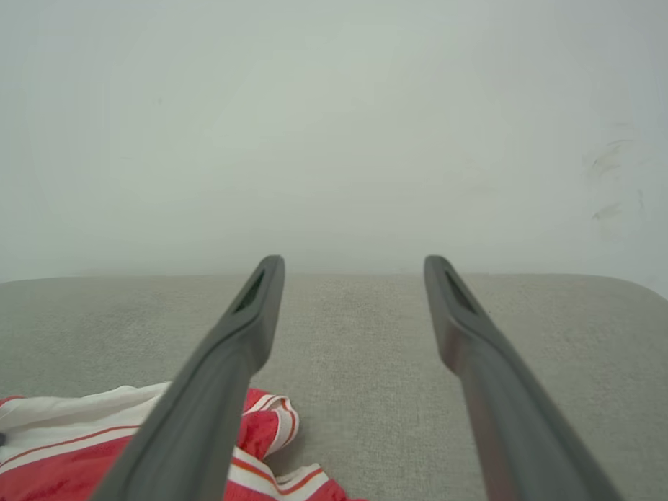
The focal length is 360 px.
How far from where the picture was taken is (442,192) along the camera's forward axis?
2.007ft

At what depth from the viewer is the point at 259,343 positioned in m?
0.086

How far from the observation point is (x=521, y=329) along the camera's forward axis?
0.373 metres

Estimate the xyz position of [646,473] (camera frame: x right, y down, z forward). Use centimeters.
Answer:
(22.4, 16.1, 23.3)

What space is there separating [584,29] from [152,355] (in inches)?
27.90

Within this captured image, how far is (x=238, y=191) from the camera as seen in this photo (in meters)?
0.672

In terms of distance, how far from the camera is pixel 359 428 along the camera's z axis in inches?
11.30

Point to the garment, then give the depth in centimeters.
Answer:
(70, 458), 25.0 centimeters

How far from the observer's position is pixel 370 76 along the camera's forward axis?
54.6 centimetres

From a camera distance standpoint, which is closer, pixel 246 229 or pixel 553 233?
pixel 553 233

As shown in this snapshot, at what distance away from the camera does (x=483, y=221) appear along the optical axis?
62.5cm

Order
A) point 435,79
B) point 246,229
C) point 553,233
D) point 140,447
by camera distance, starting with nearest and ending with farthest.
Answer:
point 140,447 < point 435,79 < point 553,233 < point 246,229

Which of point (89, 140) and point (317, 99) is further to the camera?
point (89, 140)

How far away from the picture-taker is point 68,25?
1.906 ft

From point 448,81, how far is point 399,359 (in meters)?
0.428

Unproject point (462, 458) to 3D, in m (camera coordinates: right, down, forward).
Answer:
(0.096, 0.155, 0.257)

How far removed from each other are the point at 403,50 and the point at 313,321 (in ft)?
1.381

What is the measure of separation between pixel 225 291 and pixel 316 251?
0.239 meters
